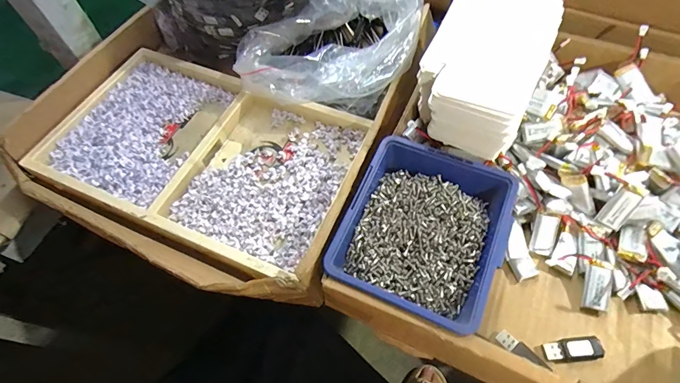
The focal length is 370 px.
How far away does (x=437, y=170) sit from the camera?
33.6 centimetres

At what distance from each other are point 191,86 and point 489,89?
1.100 feet

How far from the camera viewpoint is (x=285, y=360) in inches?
18.82

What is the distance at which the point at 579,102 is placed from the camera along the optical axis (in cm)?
38.1

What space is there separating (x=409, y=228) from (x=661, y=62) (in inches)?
13.30

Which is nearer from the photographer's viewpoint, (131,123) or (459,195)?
(459,195)

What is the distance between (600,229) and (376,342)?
775mm

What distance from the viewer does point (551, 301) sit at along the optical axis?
0.321 meters

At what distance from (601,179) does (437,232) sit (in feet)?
0.506

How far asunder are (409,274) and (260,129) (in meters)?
0.238

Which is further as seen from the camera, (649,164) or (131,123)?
(131,123)

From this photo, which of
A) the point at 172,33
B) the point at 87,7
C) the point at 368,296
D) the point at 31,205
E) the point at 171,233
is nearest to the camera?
the point at 368,296

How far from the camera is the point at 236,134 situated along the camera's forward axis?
421 mm

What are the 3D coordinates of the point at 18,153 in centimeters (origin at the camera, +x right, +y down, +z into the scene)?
(-33.0, -3.9, 37.8)

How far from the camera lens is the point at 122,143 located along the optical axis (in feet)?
1.282

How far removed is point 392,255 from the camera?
0.310 meters

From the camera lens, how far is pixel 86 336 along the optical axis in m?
1.014

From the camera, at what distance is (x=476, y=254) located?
29.6cm

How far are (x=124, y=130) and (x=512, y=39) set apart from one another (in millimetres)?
412

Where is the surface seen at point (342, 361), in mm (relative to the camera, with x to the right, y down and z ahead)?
(3, 223, 485)

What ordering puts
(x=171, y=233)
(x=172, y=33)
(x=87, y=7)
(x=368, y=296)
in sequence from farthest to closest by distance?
1. (x=87, y=7)
2. (x=172, y=33)
3. (x=171, y=233)
4. (x=368, y=296)

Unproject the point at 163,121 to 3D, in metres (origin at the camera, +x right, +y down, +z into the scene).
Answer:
(-0.204, -0.081, 0.427)
